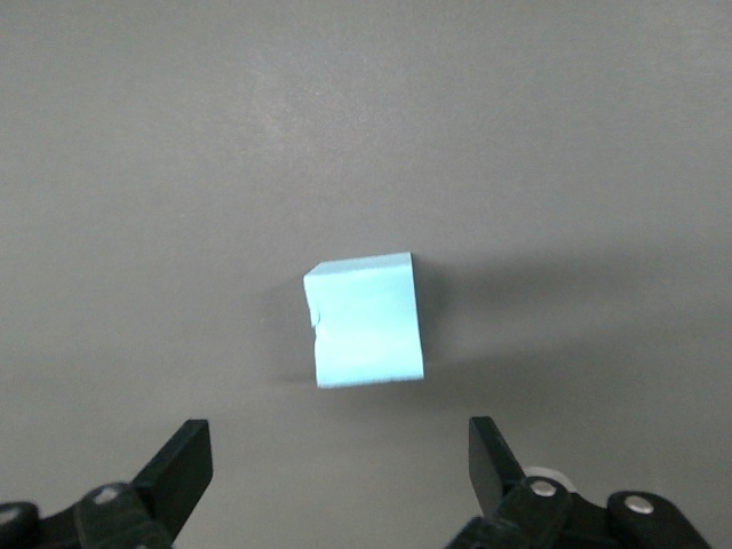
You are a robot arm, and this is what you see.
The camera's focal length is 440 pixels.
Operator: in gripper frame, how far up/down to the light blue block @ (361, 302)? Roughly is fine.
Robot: Up 4 cm
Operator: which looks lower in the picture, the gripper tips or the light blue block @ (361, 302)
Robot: The gripper tips
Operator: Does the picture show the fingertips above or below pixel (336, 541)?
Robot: Above
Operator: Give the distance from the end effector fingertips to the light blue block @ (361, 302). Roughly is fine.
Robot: Approximately 8 cm
